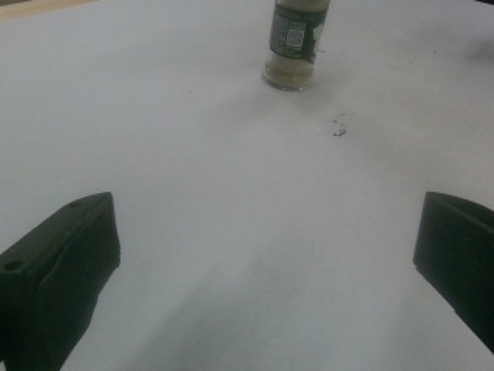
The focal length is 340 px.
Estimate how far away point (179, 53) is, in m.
0.295
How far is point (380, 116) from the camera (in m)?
0.251
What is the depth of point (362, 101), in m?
0.264
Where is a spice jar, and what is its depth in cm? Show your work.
Position in the image: (295, 27)
Edge pixels: (271, 38), (315, 46)
Apparent size = sqrt((315 - 271)^2 + (46 - 38)^2) = 45 px
Real size ≈ 3.2 cm
Distance = focal length * real size / apparent size = 340 * 3.2 / 45 = 24.2 cm
